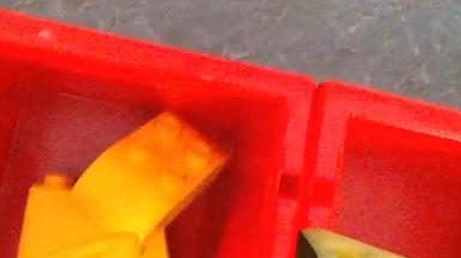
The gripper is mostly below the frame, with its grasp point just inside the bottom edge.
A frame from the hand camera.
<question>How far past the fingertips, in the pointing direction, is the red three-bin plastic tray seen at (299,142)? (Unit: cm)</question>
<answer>5.2 centimeters</answer>
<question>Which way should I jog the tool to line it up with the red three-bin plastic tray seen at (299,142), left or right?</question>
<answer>right</answer>
